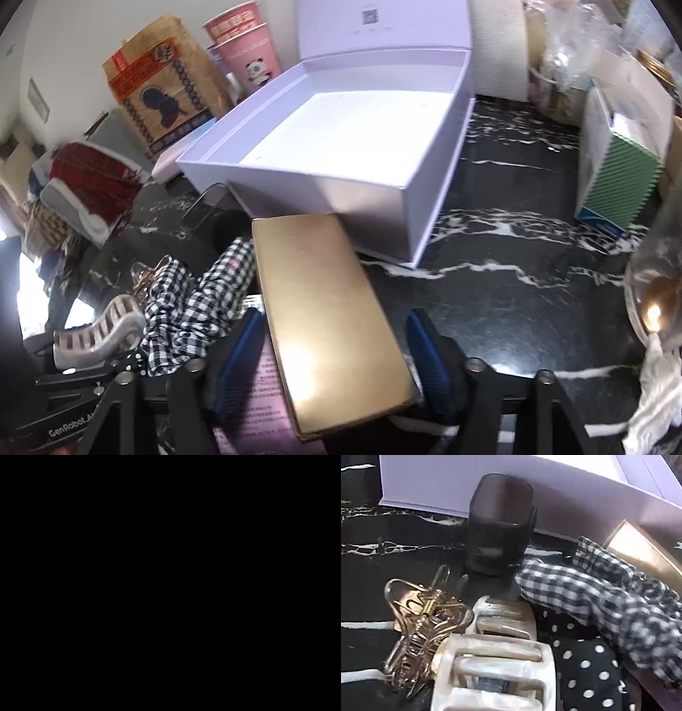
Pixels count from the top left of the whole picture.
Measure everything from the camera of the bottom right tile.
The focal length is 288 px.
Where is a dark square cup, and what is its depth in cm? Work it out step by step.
Pixel: (499, 521)
Endpoints: (467, 522), (533, 529)
Apparent size = √((533 − 467)² + (529 − 522)²) = 66 px
Actual size ≈ 3.4 cm
Depth = focal length × actual size / apparent size = 288 × 3.4 / 66 = 14.8 cm
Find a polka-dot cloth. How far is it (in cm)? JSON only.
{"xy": [588, 685], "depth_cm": 10.0}
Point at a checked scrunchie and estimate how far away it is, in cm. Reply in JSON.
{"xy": [612, 605], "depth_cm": 10.3}
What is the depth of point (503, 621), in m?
0.128
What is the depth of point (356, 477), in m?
0.205
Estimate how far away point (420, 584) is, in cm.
16.2
